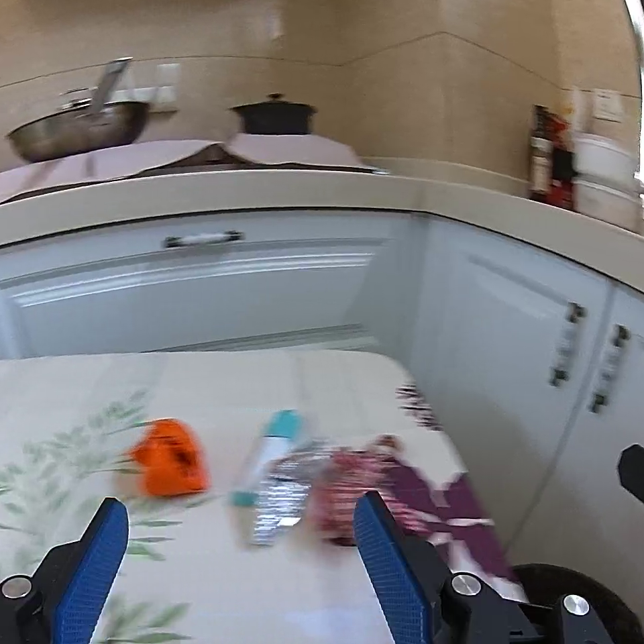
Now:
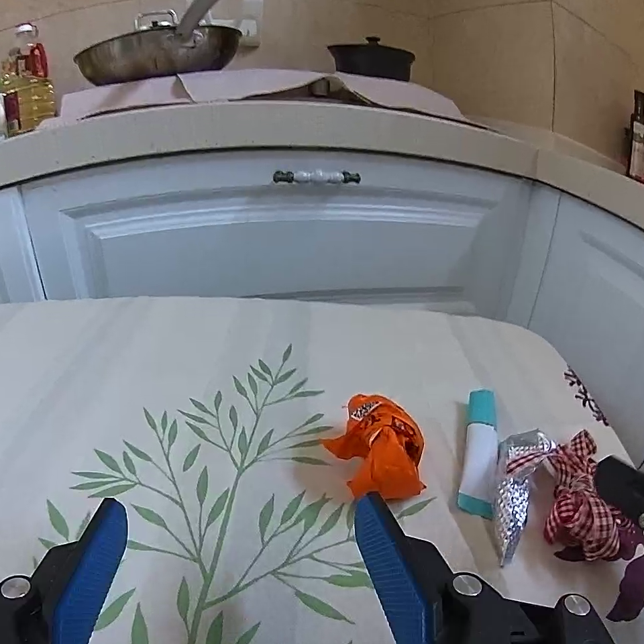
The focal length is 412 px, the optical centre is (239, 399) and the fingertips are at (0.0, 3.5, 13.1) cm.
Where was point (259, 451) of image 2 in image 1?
[97, 466]
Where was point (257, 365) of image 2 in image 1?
[110, 405]
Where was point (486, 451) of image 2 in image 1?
[272, 457]
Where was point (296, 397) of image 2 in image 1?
[133, 427]
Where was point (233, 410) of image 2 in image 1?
[86, 438]
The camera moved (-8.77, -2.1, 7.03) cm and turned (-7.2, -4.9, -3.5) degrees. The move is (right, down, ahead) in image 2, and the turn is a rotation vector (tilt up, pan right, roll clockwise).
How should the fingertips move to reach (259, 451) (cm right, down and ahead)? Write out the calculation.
In image 1: (97, 466)
Lens distortion: too large to triangulate
Estimated depth: about 21.0 cm
Right of the camera = (x - centre x) * depth / focal length = (259 - 239) * 21.0 / 412 = 1.0 cm
Down from the camera = (y - centre y) * depth / focal length = (451 - 399) * 21.0 / 412 = 2.7 cm
From the fingertips = (right, down, depth) - fingertips = (1.0, 2.7, 21.0) - (0.0, 3.5, 13.1) = (1.0, -0.8, 7.9) cm
Between the fingers? no
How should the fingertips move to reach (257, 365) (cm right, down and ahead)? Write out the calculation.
In image 1: (110, 405)
Lens distortion: small
With the camera's turn undone = (110, 405) rotated by (7.2, 4.9, 3.5) degrees = (148, 347)
Disparity in x = 148 - 257 = -109 px
Pixels from centre = 148 - 239 = -91 px
Depth = (focal length * move right - pixels from centre * move ahead) / disparity = (412 * (-8.77) - (-91) * 7.03) / (-109) = (-3613.24 - (-639.73)) / (-109) = -2973.51 / (-109) = 27.3 cm
Right of the camera = (x - centre x) * depth / focal length = (257 - 239) * 27.3 / 412 = 1.2 cm
Down from the camera = (y - centre y) * depth / focal length = (365 - 399) * 27.3 / 412 = -2.3 cm
From the fingertips = (right, down, depth) - fingertips = (1.2, -2.3, 27.3) - (0.0, 3.5, 13.1) = (1.2, -5.8, 14.2) cm
Between the fingers? no
